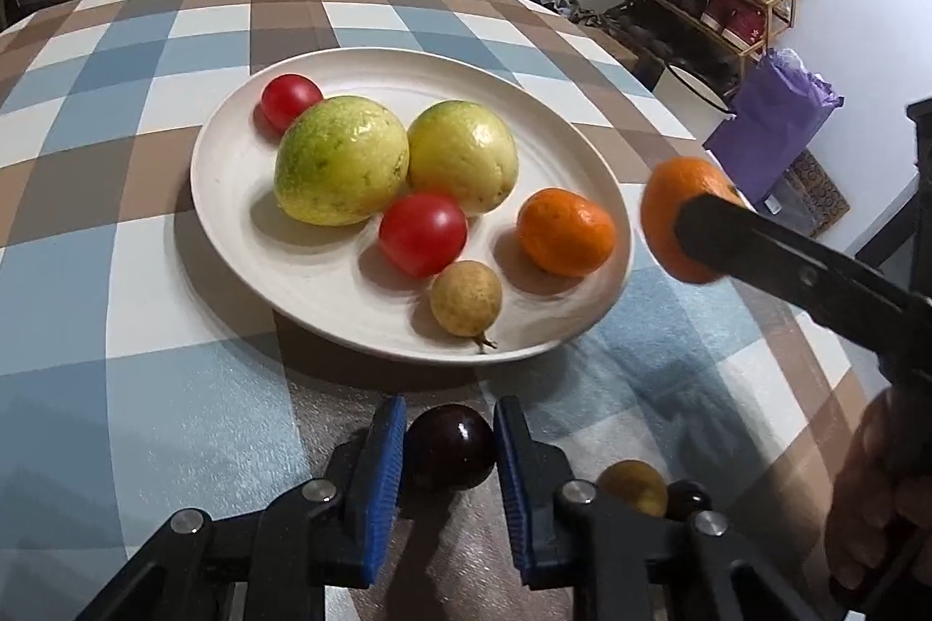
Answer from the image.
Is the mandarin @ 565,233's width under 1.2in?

No.

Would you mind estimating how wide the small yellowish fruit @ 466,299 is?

Around 1.0in.

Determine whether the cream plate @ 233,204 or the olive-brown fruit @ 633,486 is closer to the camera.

The olive-brown fruit.

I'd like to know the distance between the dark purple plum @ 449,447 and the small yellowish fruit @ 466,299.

Around 1.9in.

